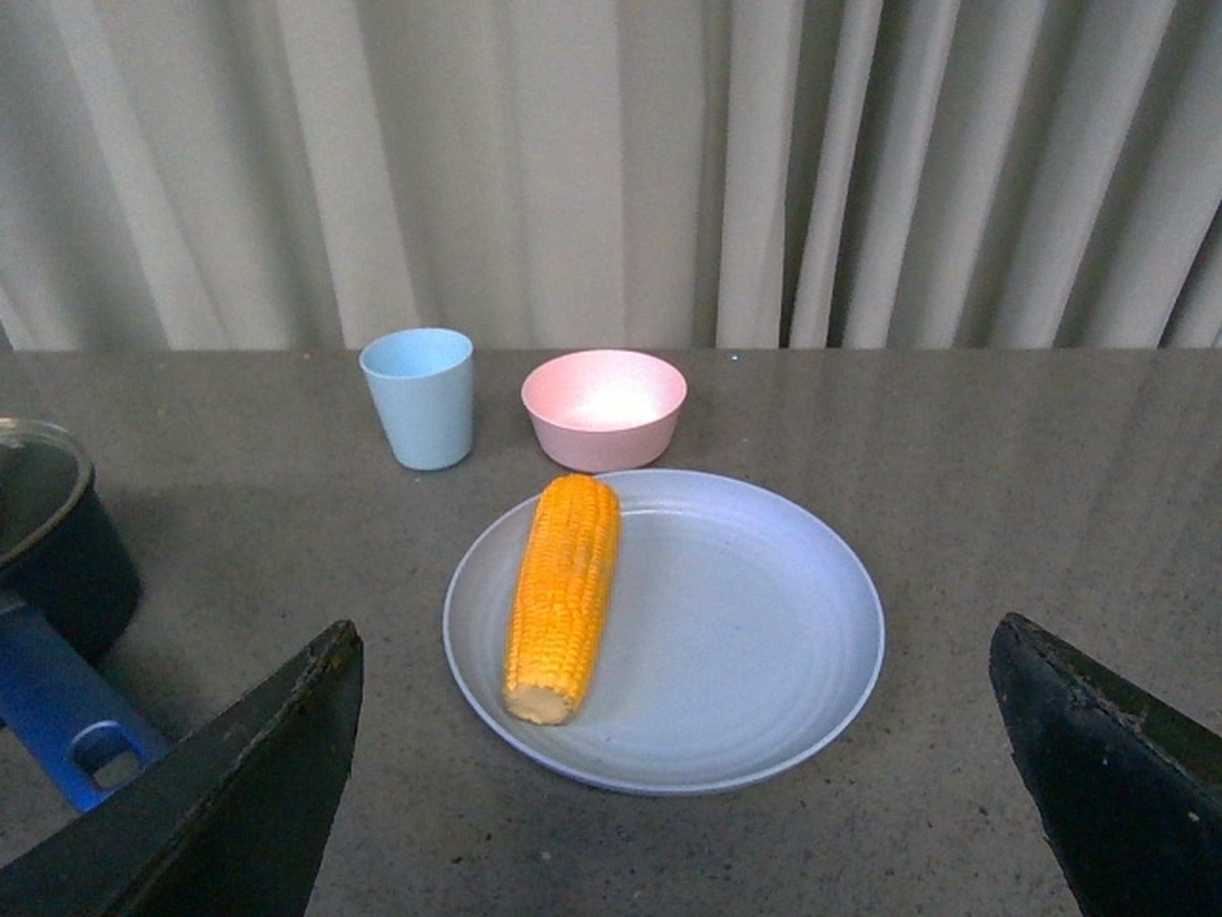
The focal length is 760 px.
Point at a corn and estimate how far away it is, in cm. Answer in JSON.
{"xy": [562, 597], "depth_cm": 37.4}
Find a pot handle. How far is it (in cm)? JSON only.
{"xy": [86, 736], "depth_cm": 26.1}
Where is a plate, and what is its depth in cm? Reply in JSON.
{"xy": [739, 658], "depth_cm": 39.3}
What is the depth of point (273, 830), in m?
0.077
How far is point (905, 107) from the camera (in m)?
0.576
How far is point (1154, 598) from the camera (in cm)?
43.3
